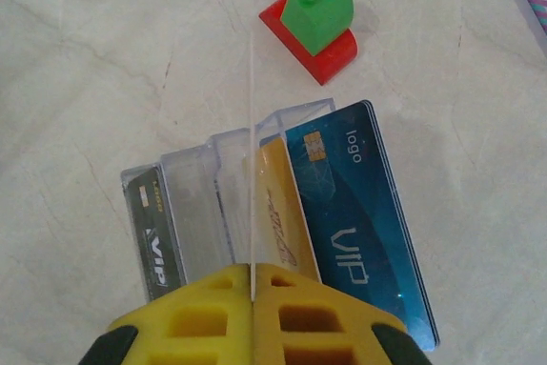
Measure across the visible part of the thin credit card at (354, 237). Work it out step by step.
Actual span ≈ 3.5 cm
Edges: (314, 249), (405, 223)
Span in pixels = √((405 − 314)² + (249 − 223)²) = 95 px
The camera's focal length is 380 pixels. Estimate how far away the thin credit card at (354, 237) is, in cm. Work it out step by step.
Distance from the camera = focal length × actual span / span in pixels = 380 × 3.5 / 95 = 14.0 cm
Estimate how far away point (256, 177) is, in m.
0.162
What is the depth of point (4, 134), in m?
0.223
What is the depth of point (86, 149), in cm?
22.7
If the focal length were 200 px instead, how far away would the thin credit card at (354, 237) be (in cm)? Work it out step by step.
Distance from the camera = focal length × actual span / span in pixels = 200 × 3.5 / 95 = 7.4 cm
